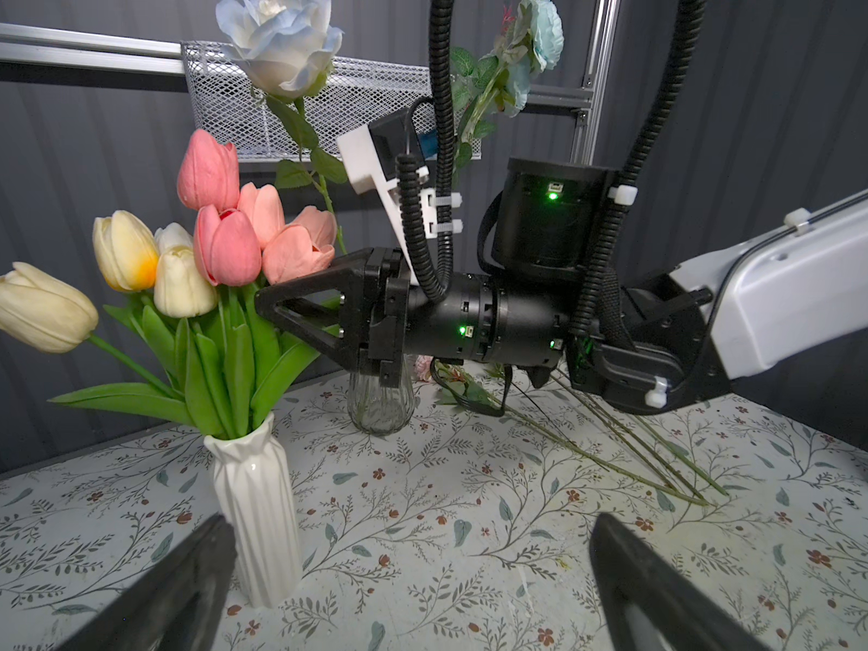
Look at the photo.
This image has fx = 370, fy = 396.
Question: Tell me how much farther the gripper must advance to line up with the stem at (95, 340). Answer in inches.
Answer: roughly 4.7 in

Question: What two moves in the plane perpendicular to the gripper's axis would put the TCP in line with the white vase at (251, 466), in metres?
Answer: left: 0.121 m, then down: 0.130 m

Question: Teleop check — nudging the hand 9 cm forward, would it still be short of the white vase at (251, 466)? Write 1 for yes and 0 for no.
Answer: 1

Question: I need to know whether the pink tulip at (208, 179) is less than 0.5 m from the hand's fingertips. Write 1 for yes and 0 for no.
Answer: 1

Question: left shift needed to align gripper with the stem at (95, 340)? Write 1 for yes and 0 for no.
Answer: 1

